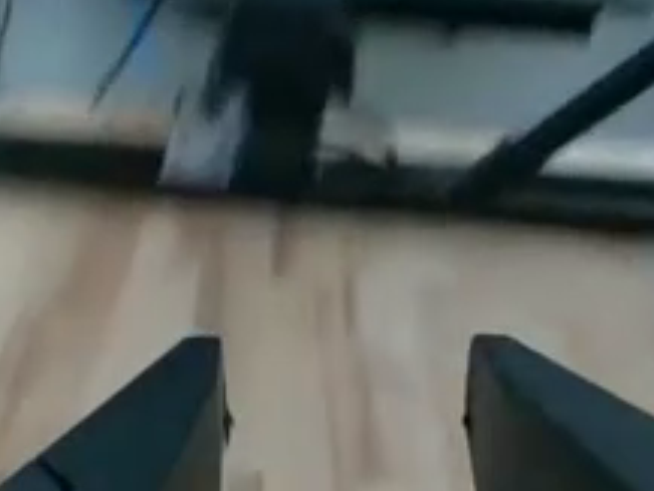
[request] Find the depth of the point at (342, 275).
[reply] It's roughly 25.0 in from the lens.
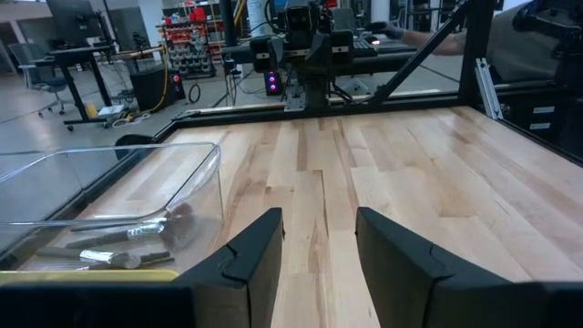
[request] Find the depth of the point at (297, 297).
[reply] It's roughly 10.5 in from the lens.
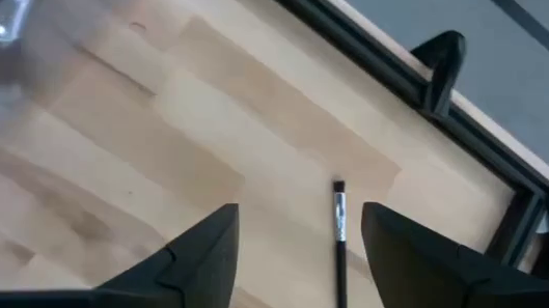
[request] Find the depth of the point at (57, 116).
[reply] It's roughly 10.1 in from the lens.
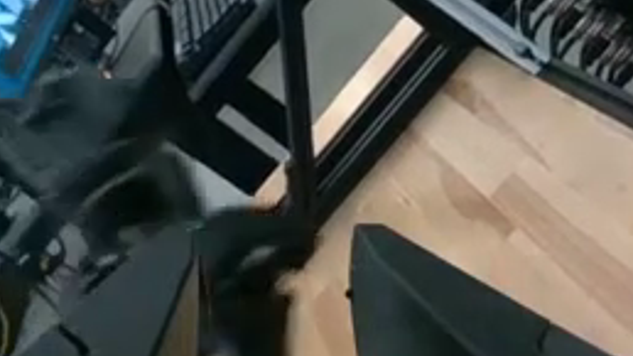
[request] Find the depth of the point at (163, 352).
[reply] It's roughly 2.9 in from the lens.
